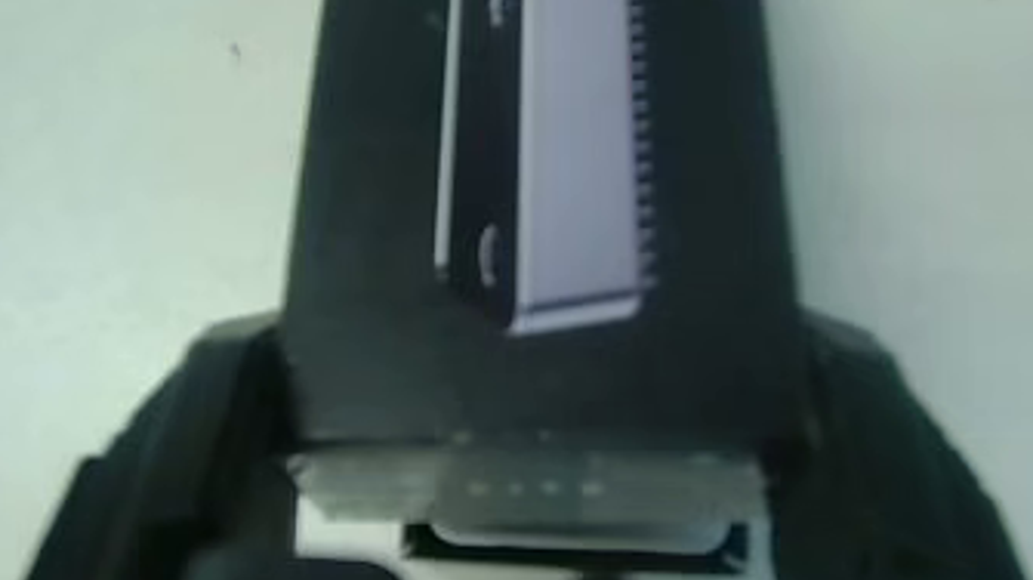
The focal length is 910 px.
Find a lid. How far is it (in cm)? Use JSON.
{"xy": [538, 124], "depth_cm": 10.4}
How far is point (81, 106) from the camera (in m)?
0.168
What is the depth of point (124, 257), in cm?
16.1
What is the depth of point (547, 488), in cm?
10.0
